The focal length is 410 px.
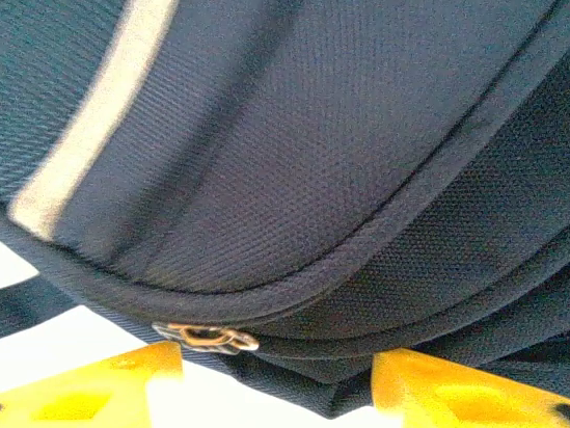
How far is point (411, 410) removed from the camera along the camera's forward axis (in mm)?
71

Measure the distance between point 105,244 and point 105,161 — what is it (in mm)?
15

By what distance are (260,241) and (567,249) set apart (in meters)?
0.061

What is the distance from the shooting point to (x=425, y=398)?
0.068 m

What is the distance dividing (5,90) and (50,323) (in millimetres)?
175

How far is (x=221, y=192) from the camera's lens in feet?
0.229

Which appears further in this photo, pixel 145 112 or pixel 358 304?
pixel 358 304

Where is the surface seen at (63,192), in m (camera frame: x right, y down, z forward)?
(-0.038, -0.004, 0.069)

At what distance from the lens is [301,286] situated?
7.3 cm

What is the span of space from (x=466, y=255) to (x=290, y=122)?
46mm

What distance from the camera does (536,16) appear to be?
62mm

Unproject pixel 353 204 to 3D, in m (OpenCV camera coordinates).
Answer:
(0.012, -0.002, 0.071)

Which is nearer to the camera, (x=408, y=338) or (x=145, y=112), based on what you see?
(x=145, y=112)

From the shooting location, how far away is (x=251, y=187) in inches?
2.74

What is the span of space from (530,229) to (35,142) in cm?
9.2

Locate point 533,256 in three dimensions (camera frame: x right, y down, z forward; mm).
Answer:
(50, 8, 83)

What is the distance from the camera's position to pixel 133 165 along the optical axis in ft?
0.218

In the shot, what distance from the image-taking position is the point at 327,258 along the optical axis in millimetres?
73

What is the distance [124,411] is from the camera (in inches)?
2.51
